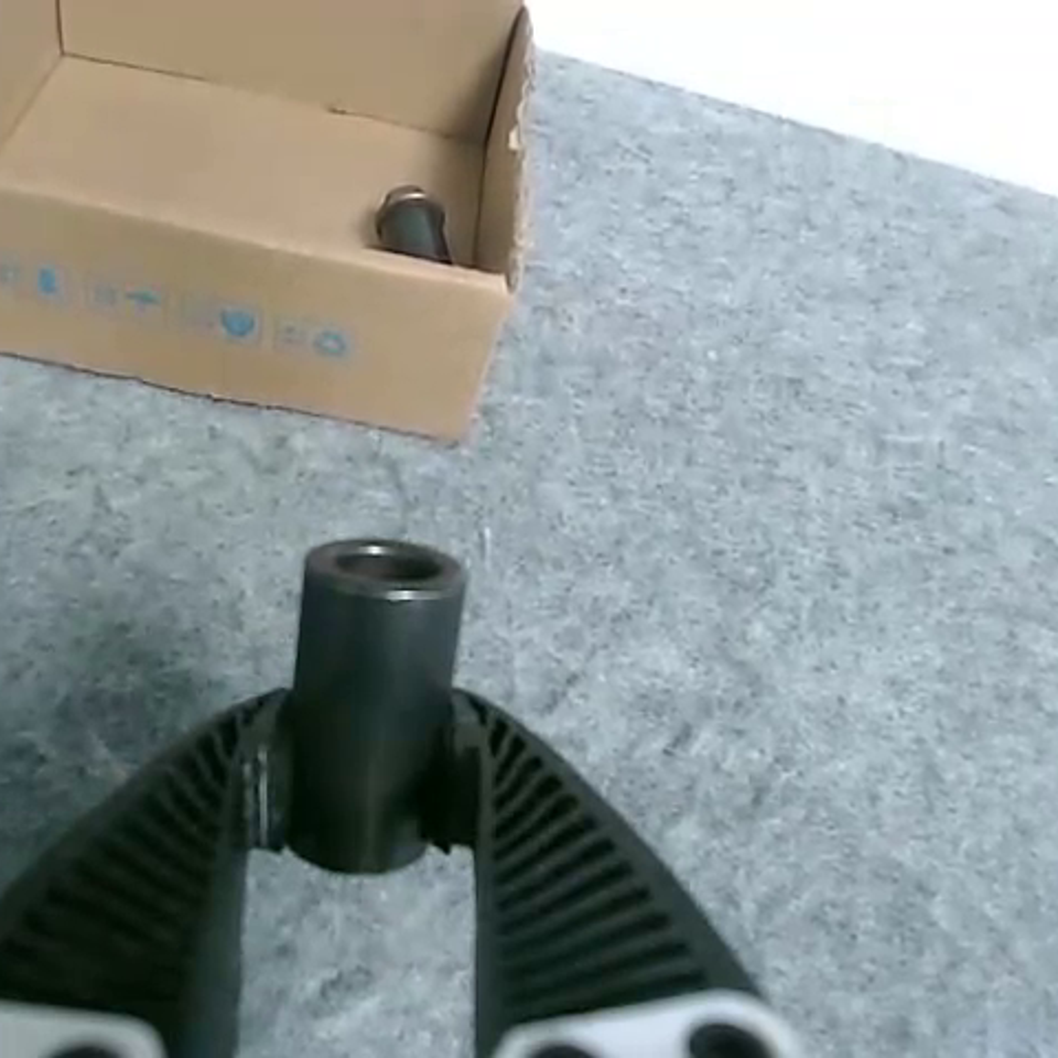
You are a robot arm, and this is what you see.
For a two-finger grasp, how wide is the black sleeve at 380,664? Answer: I'd say 0.018 m.
